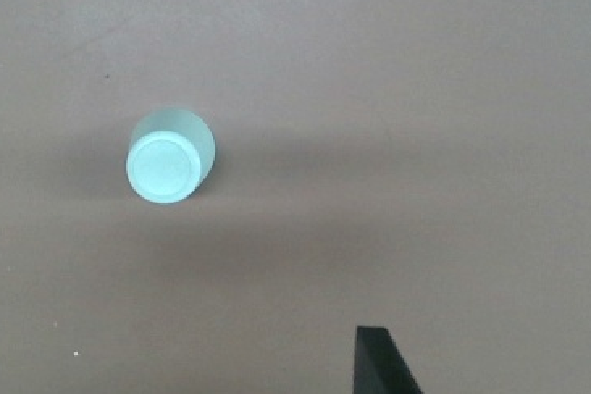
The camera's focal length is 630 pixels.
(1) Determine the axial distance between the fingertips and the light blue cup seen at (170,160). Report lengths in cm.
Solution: 30.6 cm
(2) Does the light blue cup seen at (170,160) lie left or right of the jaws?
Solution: left
